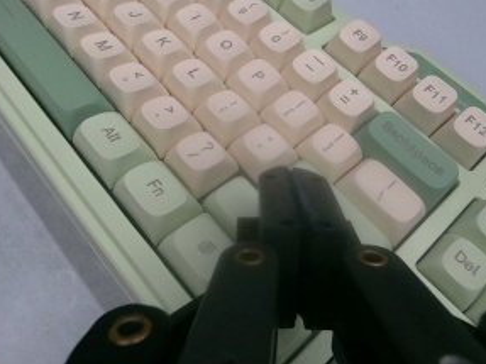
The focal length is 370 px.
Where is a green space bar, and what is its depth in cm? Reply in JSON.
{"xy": [65, 92], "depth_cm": 11.9}
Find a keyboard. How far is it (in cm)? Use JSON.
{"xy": [165, 90], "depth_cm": 12.8}
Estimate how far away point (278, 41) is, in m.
0.14
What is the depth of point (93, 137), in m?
0.11
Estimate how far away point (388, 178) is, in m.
0.12
